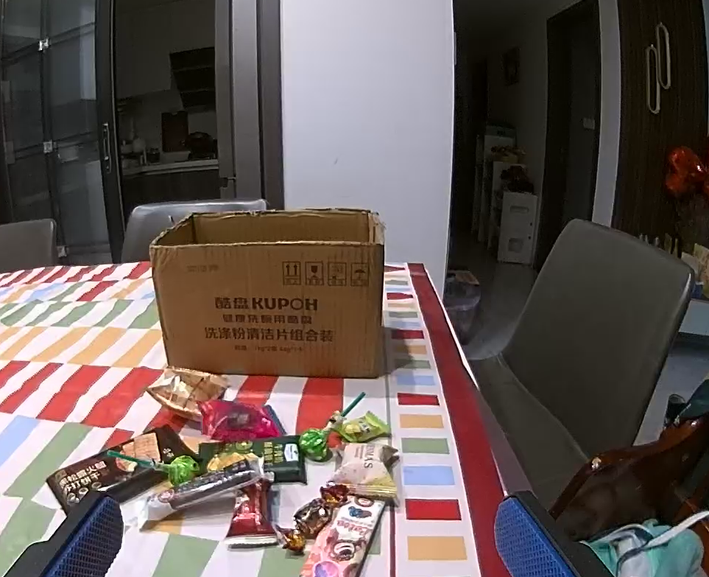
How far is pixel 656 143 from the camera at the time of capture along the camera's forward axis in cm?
207.7

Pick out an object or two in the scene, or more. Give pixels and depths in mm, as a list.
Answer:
- long pink packet (333,562): 241 mm

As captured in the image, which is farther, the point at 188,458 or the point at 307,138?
the point at 307,138

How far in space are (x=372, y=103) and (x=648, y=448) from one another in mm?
1368

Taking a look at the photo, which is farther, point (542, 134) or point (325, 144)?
point (542, 134)

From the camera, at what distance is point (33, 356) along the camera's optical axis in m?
0.499

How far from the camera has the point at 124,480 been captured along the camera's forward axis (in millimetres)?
290

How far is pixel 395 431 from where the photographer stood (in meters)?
0.391

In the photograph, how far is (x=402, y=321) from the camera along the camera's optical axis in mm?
624

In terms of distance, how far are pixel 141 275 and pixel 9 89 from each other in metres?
1.692

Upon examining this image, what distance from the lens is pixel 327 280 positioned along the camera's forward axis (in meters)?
0.430

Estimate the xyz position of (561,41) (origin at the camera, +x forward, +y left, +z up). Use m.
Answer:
(2.840, -1.591, 1.922)

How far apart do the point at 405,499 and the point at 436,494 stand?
26 millimetres

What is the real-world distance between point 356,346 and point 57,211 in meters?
1.928

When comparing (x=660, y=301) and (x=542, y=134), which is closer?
(x=660, y=301)

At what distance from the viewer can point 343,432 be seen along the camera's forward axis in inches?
14.49

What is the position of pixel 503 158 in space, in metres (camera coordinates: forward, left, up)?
(3.745, -1.314, 1.162)

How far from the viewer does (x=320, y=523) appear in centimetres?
27.2
